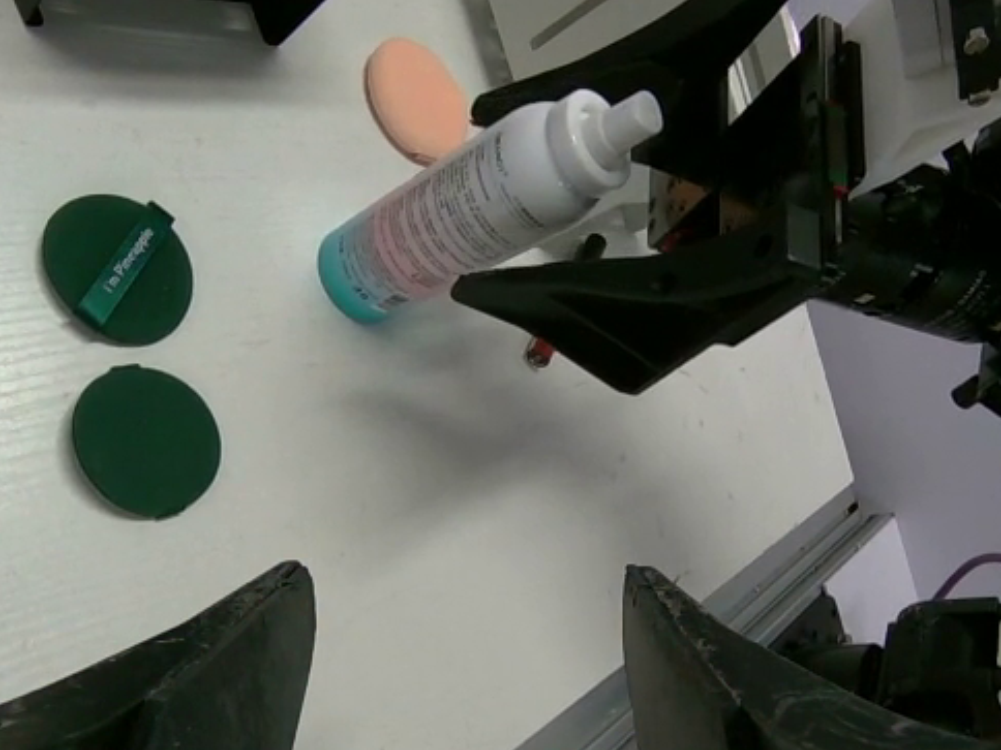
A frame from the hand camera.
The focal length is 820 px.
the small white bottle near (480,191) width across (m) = 0.042
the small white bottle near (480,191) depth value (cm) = 28.0
